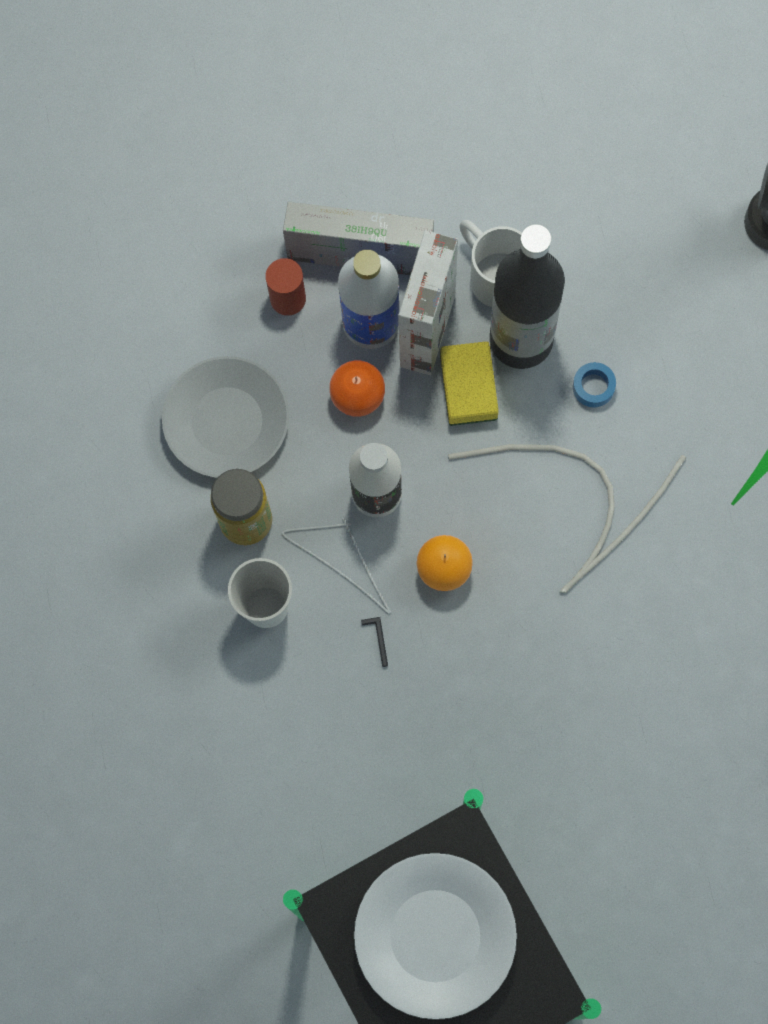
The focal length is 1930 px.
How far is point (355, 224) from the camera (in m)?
2.227
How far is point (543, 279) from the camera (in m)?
2.058
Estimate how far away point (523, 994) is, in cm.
185.1
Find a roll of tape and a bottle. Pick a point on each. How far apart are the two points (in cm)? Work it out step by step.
Roll of tape: pixel (601, 372), depth ≈ 225.5 cm
Bottle: pixel (369, 300), depth ≈ 214.9 cm
Offset across the image ≈ 28.0 cm
Depth offset = 225.5 - 214.9 = 10.6 cm
Total distance = sqrt(offset across the image^2 + depth offset^2) = sqrt(28.0^2 + 10.6^2) = 29.9 cm
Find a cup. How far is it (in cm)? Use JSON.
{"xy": [260, 592], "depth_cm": 220.5}
